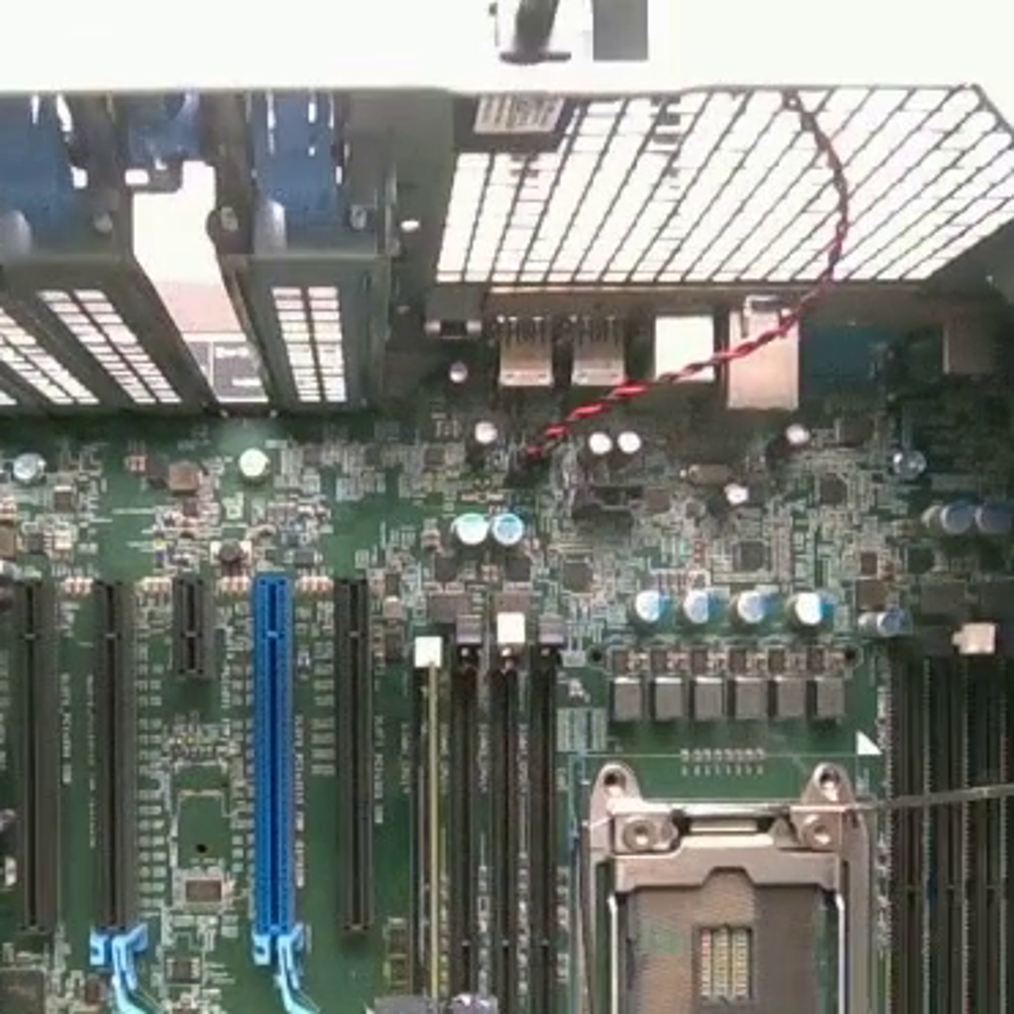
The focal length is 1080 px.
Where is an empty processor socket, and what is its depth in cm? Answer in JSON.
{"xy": [722, 936], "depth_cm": 27.9}
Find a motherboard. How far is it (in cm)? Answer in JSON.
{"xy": [211, 810], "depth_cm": 28.0}
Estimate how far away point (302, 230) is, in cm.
17.1
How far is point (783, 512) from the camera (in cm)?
28.0
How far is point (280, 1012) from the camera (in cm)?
28.0
